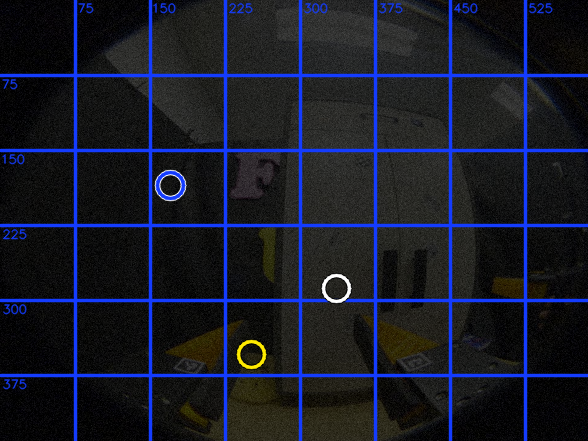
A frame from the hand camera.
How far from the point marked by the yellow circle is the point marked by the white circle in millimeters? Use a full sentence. The 3D distance between the point marked by the white circle and the point marked by the yellow circle comes to 813 mm.
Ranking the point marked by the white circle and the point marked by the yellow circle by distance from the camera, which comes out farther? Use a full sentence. For the point marked by the white circle versus the point marked by the yellow circle, the deeper object is the point marked by the yellow circle.
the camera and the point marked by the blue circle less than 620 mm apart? No
